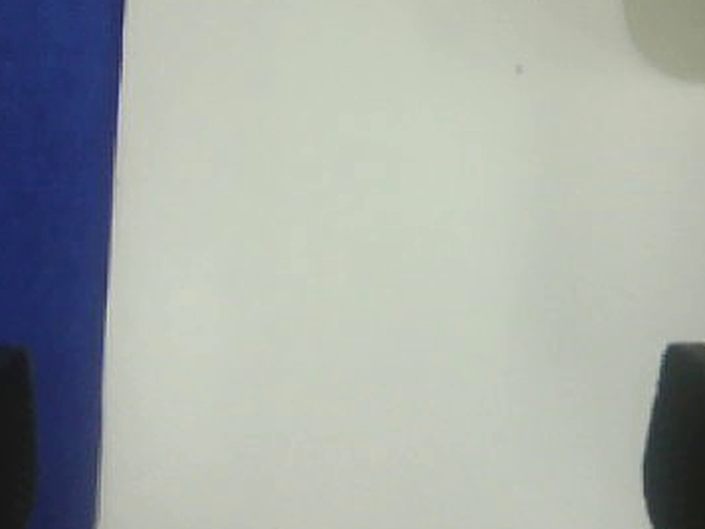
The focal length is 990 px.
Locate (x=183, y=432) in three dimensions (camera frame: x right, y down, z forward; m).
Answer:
(-0.071, 0.070, 0.424)

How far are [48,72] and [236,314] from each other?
0.135 meters

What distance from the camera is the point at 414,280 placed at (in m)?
0.420

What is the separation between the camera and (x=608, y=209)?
0.416 m

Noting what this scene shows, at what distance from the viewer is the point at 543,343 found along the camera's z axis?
0.415 metres

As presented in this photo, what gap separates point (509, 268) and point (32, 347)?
205 millimetres

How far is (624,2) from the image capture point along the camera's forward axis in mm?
417

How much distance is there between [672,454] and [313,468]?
313mm

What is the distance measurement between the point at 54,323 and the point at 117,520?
8.5 centimetres

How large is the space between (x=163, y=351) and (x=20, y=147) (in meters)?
0.109

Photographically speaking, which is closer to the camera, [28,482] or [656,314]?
[28,482]

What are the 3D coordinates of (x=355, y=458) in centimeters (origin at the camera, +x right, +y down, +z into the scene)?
(0.1, 7.9, 41.9)

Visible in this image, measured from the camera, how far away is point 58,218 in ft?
1.402

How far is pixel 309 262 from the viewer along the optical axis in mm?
423

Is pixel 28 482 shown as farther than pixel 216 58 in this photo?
No

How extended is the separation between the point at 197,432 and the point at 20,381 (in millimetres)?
312

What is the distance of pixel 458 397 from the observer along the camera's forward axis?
0.417 meters

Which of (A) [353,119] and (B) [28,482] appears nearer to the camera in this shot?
(B) [28,482]

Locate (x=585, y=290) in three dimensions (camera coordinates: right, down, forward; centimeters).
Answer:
(9.6, 1.0, 41.5)

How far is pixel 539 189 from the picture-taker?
41.8cm

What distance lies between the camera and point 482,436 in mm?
416
